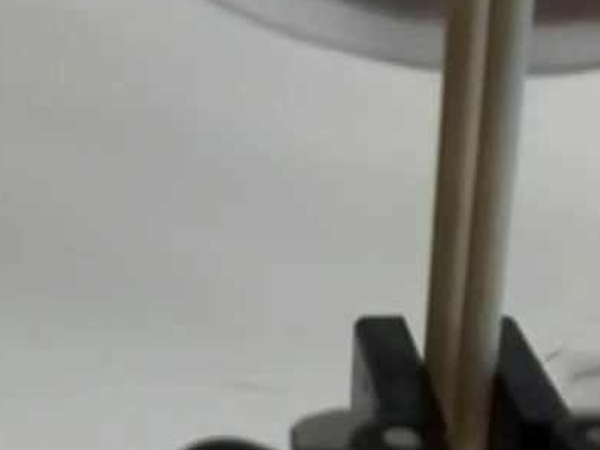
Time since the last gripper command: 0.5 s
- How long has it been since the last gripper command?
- It has been 0.5 s since the last gripper command.
- Is the spot at pixel x=497, y=362 nearer the camera than the spot at pixel x=593, y=119 is?
- yes
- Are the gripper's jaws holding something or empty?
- They are closed around a pair of thin, pale sticks.
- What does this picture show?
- A dark gripper holds two slender tan sticks over a pale surface, with the curved rim of a round object at the top edge.
- Need to know the nearer one: the spot at pixel x=70, y=272 or the point at x=488, y=99.
- Between the point at x=488, y=99 and the spot at pixel x=70, y=272, the nearer to the camera turns out to be the point at x=488, y=99.
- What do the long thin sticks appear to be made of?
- Wood or bamboo
